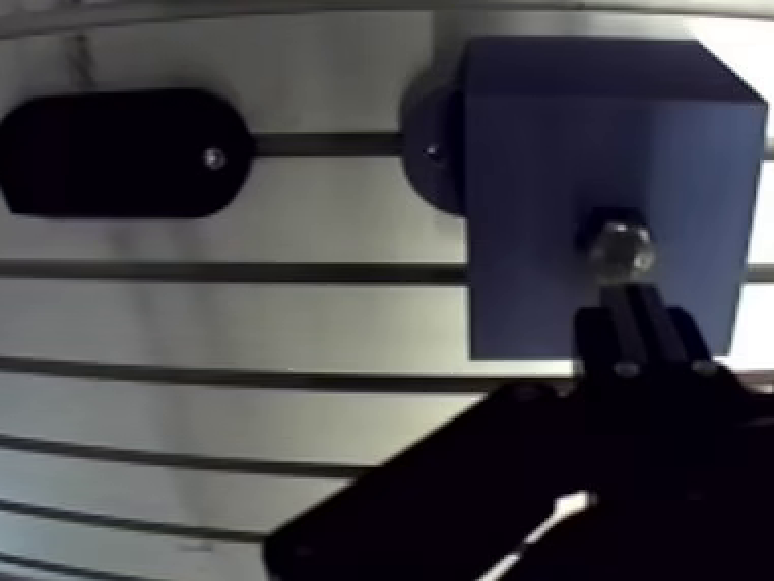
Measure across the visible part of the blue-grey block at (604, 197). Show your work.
True size ≈ 7.3 cm
Endpoints: (466, 197), (754, 197)
Size in the image = 754 − 466 = 288 px
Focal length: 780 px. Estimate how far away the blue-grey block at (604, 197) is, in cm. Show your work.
Distance = focal length × true size ÷ size in the image = 780 × 7.3 ÷ 288 = 19.8 cm
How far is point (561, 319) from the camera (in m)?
0.21
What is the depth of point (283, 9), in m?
0.24
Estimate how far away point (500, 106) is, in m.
0.18
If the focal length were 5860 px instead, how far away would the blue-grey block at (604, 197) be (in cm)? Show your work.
Distance = focal length × true size ÷ size in the image = 5860 × 7.3 ÷ 288 = 148.5 cm
